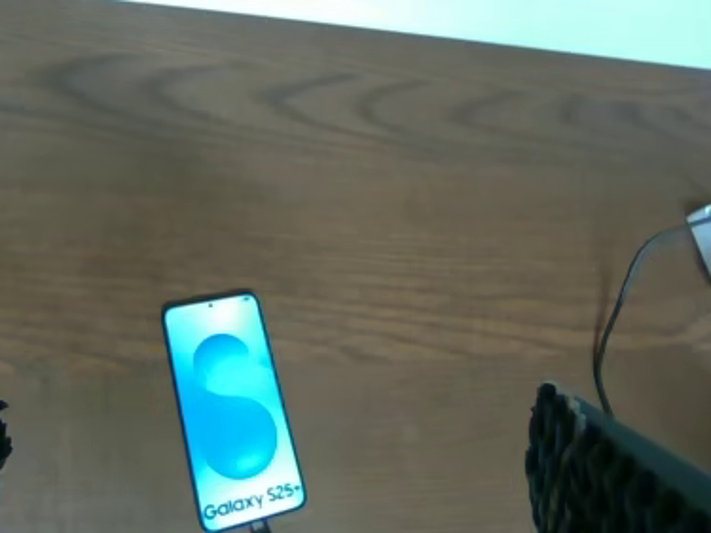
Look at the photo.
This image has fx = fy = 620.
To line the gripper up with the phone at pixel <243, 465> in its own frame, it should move 2.0 cm left and 27.4 cm down.
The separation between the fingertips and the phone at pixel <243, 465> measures 35.9 cm.
